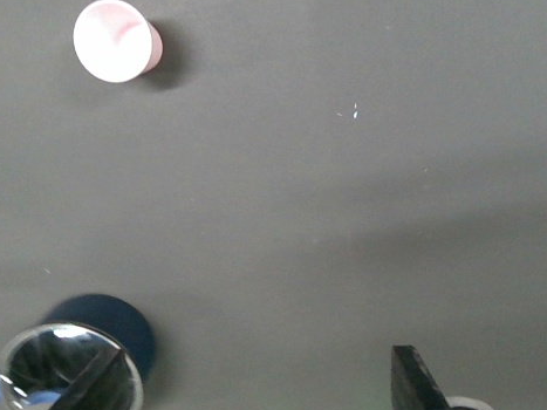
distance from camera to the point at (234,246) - 590 millimetres
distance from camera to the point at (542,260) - 583 millimetres
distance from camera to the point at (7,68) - 538 millimetres
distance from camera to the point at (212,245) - 590 millimetres
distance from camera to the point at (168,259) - 597 millimetres
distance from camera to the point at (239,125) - 549 millimetres
